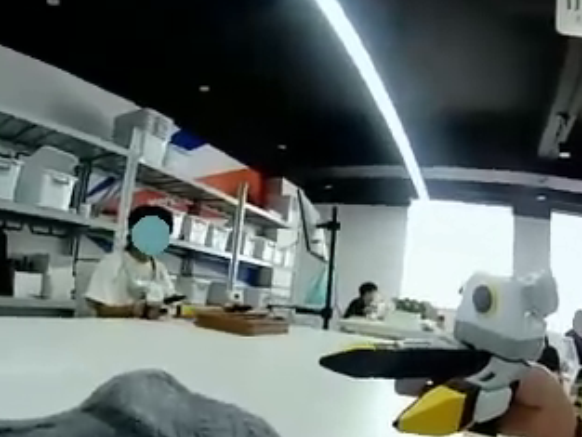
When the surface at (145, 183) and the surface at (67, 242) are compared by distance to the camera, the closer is the surface at (67, 242).
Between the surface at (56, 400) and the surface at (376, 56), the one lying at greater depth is the surface at (376, 56).
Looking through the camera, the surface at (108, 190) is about 3.09 m away.
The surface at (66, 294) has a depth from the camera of 2.35 m.
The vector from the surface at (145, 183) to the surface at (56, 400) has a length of 3.25 m.
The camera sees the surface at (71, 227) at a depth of 2.70 m.
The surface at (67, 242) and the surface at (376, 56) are 3.05 m apart.
